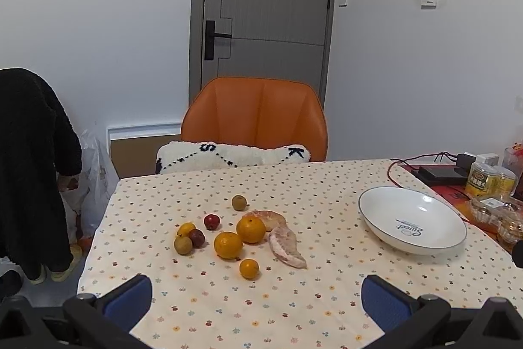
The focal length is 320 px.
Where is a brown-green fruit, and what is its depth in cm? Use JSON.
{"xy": [182, 243], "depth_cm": 43.3}
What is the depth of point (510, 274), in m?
0.414
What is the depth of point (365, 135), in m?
1.655
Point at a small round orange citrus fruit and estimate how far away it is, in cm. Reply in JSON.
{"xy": [249, 268], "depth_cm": 40.1}
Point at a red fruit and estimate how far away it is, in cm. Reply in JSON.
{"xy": [211, 222], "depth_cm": 49.2}
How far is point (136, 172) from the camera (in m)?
1.749
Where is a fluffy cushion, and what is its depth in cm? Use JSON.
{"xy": [177, 156], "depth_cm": 94.1}
